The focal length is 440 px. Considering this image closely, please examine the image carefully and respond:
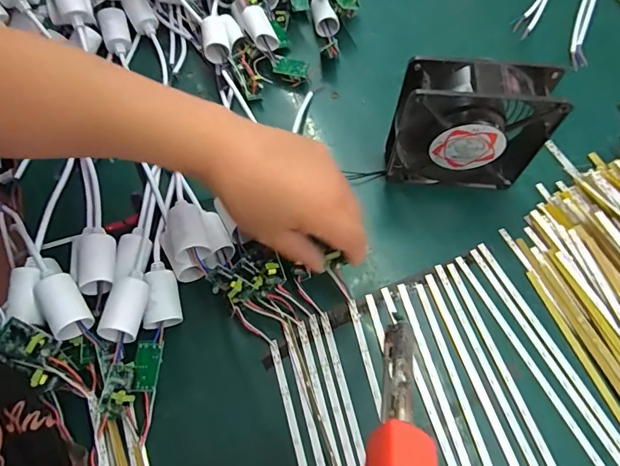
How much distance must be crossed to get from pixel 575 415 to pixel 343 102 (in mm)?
357

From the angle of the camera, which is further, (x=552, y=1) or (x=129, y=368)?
(x=552, y=1)

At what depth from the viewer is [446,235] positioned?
1.314ft

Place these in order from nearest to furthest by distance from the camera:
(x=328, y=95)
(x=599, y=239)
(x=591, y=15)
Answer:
(x=599, y=239) < (x=328, y=95) < (x=591, y=15)

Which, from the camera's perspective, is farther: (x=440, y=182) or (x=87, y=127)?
(x=440, y=182)

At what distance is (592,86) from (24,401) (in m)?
0.605

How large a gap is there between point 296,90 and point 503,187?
0.239 meters

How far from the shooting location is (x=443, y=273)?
0.383m

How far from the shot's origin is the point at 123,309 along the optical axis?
317mm

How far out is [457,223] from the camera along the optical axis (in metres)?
0.406

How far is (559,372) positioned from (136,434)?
1.096 feet

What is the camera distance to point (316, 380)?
34.4 centimetres

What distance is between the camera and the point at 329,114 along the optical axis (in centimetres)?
46.9

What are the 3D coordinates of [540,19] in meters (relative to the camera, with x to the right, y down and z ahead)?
(0.276, -0.256, 0.527)

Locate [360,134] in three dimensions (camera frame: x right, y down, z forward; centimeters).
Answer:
(5.3, -10.3, 45.6)

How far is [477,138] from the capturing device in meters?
0.360

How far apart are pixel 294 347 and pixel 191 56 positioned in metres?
0.354

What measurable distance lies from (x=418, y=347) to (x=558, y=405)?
114 millimetres

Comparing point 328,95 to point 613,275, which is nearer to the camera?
point 613,275

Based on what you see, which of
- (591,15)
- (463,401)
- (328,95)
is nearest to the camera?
(463,401)

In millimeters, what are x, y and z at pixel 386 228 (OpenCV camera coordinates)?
(72, -4, 408)

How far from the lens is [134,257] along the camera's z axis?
35.2 centimetres

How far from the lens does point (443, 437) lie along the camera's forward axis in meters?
0.329
